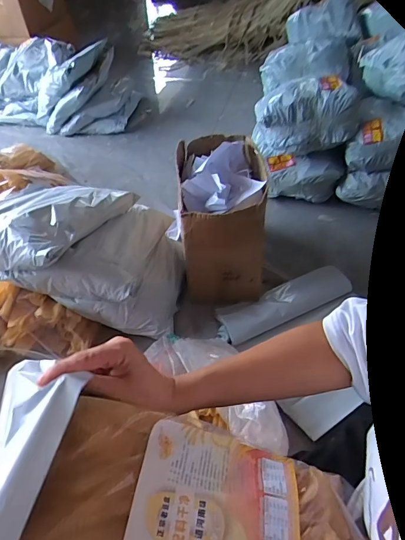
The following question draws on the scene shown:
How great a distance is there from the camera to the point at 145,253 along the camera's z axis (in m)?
1.033

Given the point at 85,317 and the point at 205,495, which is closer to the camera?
the point at 205,495

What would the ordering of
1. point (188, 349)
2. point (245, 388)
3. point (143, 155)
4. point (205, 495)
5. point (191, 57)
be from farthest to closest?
point (191, 57) → point (143, 155) → point (188, 349) → point (245, 388) → point (205, 495)

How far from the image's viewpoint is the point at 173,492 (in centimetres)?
33.9

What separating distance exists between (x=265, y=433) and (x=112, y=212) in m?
0.626

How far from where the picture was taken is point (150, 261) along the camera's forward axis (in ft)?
3.385

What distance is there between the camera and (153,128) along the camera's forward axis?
1.834 meters

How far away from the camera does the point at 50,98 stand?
1675 millimetres

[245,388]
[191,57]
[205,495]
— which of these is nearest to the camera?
[205,495]

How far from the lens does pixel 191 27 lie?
2549 millimetres

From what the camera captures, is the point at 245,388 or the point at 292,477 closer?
the point at 292,477

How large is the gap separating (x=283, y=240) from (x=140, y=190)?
56.9 cm

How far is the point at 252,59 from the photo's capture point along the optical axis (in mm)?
2330

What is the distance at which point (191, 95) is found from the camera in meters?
2.068

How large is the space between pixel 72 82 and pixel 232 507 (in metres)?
1.703

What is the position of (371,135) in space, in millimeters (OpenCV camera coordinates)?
(505, -403, 1220)

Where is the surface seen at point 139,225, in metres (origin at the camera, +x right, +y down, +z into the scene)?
(-0.170, -0.120, 1.099)

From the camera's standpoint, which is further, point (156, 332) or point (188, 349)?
point (156, 332)

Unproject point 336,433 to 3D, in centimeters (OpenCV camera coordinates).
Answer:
(27.4, 33.4, 83.6)

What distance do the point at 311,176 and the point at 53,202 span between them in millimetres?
801

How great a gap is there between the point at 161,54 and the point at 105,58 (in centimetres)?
76.4

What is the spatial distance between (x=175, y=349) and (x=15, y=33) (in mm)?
2034

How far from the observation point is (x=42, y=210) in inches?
35.42
